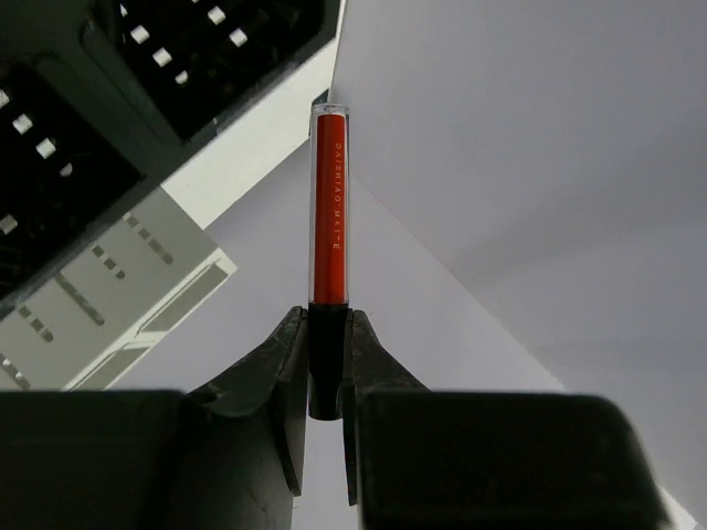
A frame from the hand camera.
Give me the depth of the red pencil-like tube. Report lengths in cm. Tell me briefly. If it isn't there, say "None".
14 cm or so.
